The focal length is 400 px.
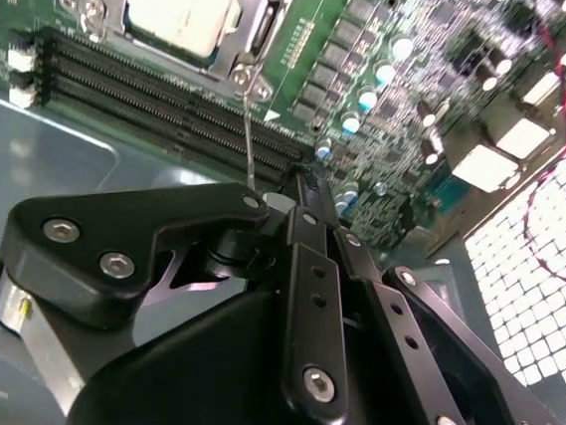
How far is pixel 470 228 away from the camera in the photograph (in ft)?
0.635

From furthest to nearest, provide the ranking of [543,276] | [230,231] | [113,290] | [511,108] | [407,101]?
1. [407,101]
2. [511,108]
3. [543,276]
4. [230,231]
5. [113,290]

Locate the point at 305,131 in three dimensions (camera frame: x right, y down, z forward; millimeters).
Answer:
(12, -42, 206)

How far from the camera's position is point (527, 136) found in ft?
0.540

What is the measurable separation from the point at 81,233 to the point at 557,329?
149 millimetres

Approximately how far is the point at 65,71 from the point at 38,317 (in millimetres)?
165

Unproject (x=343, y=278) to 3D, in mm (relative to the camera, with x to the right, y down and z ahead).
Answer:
(17, 18, 110)

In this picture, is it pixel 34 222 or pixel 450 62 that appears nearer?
pixel 34 222

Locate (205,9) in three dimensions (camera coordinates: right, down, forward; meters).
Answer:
(-0.032, -0.085, 0.164)

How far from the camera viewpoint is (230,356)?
71mm

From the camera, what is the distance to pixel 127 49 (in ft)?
0.600

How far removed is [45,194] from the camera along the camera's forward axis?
17.9 cm

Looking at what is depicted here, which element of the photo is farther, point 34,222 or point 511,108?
point 511,108

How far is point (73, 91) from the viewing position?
7.89 inches

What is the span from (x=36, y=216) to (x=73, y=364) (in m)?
0.029

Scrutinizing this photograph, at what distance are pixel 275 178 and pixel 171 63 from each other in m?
0.081

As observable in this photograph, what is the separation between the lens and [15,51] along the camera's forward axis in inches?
6.89

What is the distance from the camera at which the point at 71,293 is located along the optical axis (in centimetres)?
6.8

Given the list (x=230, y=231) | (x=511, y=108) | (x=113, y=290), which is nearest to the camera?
(x=113, y=290)

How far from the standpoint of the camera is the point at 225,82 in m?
0.188

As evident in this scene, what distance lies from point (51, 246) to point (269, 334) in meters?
0.044

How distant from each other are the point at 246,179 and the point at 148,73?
76 mm

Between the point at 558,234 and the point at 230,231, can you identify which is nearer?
the point at 230,231
